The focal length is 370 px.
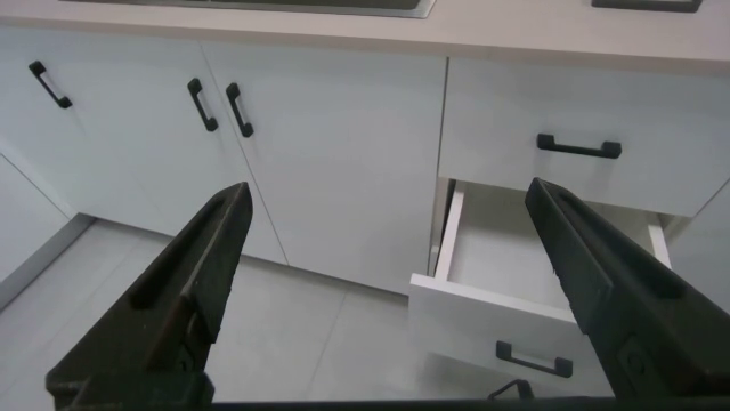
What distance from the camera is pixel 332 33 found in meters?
0.496

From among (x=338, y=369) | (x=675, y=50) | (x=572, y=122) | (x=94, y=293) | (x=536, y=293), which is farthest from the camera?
(x=94, y=293)

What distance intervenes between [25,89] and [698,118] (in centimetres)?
119.0

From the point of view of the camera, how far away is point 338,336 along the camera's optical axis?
0.997m

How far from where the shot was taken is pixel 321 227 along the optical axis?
0.844 metres

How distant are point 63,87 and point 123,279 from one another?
2.062 ft

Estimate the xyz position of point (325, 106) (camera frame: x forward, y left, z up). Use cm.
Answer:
(59.5, 5.5, 16.1)

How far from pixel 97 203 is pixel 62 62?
0.517m

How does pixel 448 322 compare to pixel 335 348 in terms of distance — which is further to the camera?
pixel 335 348

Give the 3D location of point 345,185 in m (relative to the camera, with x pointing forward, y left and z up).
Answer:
(0.717, 0.030, 0.043)

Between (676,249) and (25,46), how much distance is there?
121.0 centimetres

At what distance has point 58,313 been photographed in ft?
3.614

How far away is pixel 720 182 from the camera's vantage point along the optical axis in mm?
492

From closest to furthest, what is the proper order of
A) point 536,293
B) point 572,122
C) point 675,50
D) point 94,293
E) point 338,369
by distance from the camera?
point 675,50 → point 572,122 → point 536,293 → point 338,369 → point 94,293

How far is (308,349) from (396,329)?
0.777 feet

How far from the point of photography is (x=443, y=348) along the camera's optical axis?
621mm

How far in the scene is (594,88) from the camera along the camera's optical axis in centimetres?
45.0

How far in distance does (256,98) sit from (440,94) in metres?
0.306

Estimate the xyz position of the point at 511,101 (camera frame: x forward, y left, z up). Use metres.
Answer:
(0.495, -0.200, 0.142)

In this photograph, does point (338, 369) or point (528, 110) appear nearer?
point (528, 110)

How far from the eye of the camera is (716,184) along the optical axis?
49.5 centimetres

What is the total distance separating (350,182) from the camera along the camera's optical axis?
27.84 inches

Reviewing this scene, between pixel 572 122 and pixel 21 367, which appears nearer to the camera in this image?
pixel 572 122
